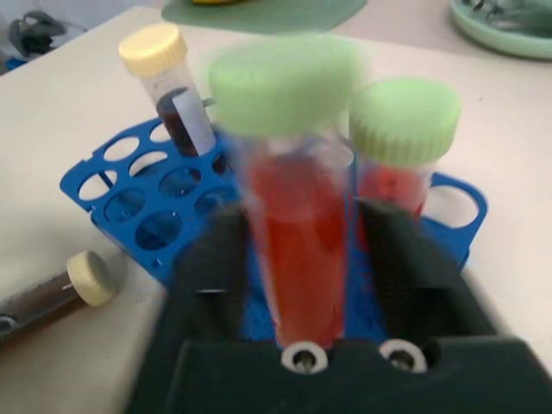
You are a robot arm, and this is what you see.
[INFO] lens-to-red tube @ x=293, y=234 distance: 105 mm
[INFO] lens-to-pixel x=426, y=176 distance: 118 mm
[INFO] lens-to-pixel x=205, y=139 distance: 218 mm
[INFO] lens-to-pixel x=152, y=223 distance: 195 mm
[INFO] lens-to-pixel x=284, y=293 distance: 120 mm
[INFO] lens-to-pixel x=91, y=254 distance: 211 mm
